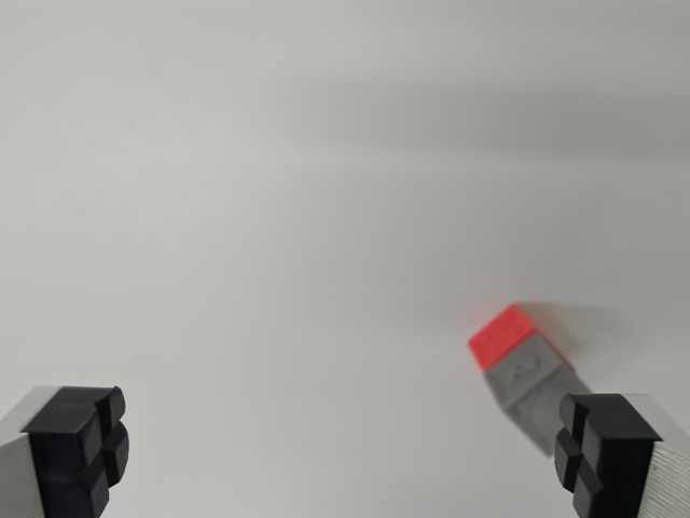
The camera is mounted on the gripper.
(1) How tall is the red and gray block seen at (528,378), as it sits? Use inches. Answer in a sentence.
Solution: In this pose, the height of the red and gray block seen at (528,378) is 4.3 inches.
